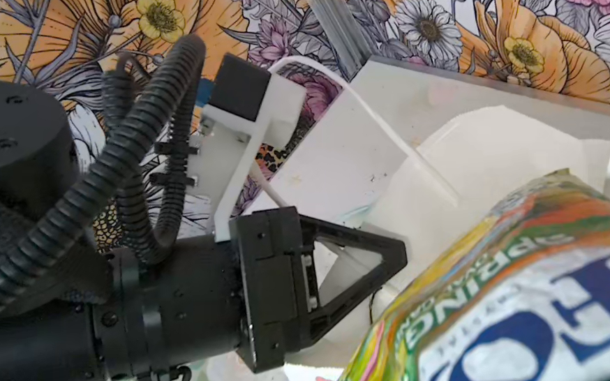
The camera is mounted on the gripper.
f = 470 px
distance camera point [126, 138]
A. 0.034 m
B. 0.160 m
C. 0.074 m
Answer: B
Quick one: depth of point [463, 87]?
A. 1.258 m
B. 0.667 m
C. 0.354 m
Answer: B
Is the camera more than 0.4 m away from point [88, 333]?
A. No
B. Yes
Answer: A
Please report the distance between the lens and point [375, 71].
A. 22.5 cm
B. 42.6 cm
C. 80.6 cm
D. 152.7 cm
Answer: C
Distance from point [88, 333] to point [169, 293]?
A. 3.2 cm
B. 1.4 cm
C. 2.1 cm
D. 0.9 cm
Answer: A
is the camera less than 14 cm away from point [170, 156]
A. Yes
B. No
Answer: B
